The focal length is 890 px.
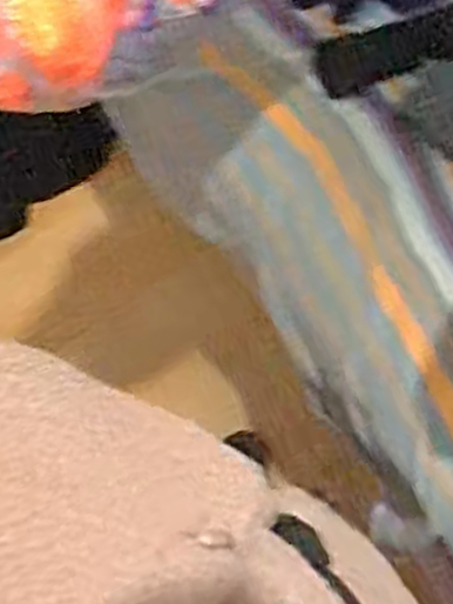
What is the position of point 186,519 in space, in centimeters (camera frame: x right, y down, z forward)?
(-1.2, 7.0, 30.0)

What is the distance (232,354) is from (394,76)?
0.447 metres

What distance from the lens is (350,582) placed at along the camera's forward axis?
16.03 inches

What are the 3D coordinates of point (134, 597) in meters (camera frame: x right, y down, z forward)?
(-0.024, 0.080, 0.257)

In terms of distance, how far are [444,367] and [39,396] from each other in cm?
40.1

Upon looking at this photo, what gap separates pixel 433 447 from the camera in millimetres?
643

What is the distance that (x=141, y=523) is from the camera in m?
0.287

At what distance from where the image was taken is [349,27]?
0.758m

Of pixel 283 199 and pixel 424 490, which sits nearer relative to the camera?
pixel 424 490

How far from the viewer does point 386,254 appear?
0.690 m

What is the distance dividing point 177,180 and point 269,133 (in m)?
0.115

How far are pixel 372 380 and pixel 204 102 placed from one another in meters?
0.283

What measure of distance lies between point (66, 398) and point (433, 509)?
1.322ft

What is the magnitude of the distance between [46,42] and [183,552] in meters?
0.290

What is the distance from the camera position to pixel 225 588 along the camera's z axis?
0.923 feet

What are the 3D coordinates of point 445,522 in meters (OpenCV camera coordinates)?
(0.159, 0.158, 0.646)

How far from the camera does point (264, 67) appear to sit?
2.404 ft

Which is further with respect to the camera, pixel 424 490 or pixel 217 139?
pixel 217 139

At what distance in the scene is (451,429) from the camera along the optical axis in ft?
2.095

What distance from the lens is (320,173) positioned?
72.1 cm
